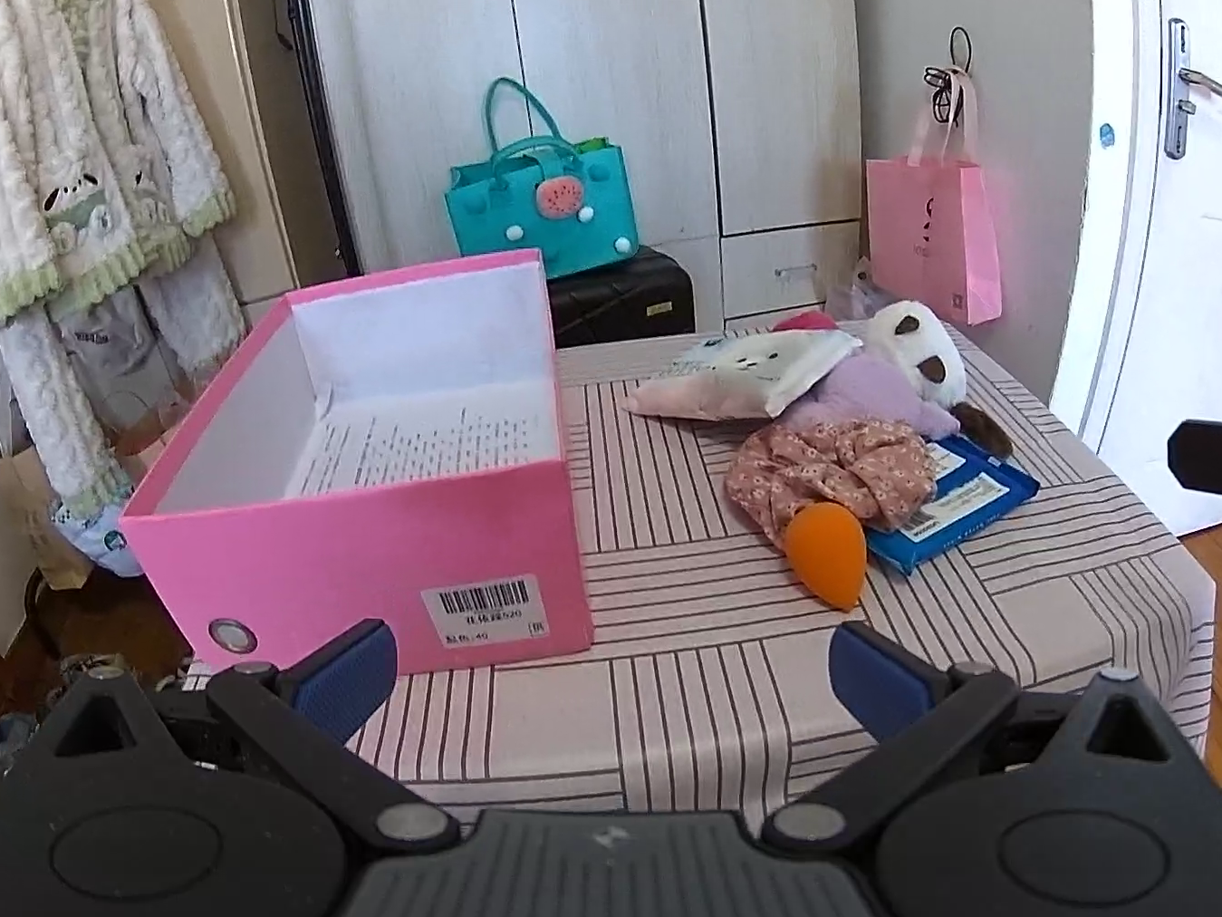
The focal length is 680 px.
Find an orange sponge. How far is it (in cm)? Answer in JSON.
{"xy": [827, 556], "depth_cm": 30.8}
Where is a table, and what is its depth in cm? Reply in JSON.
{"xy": [694, 727], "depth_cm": 26.9}
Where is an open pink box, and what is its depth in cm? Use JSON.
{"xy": [386, 491], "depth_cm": 24.1}
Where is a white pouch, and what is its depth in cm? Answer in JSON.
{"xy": [748, 373], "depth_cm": 41.1}
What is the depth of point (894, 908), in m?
0.046
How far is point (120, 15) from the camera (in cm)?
71.6
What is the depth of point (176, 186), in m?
0.933
